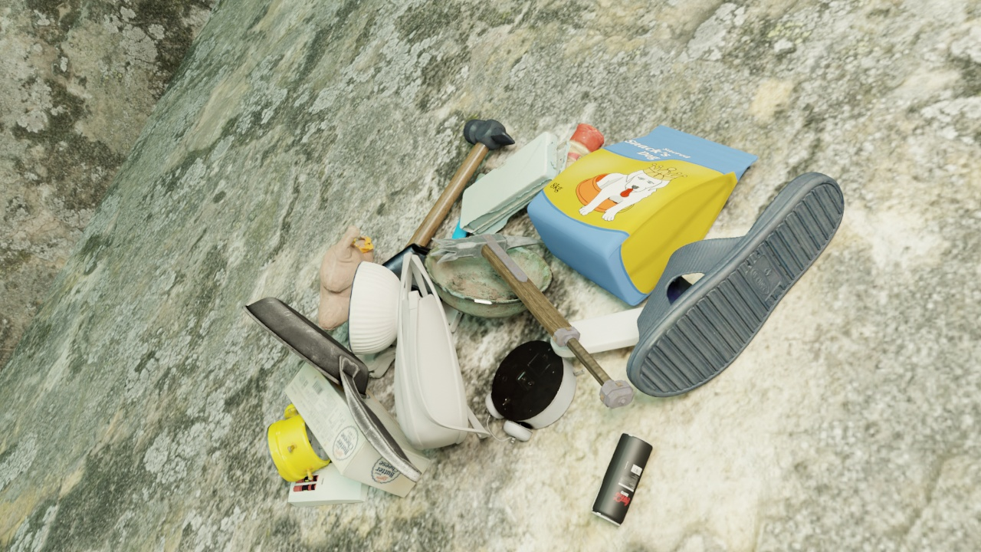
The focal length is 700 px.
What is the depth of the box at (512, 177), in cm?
93.1
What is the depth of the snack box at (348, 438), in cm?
88.6
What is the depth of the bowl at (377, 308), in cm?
88.3
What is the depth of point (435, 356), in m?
0.73
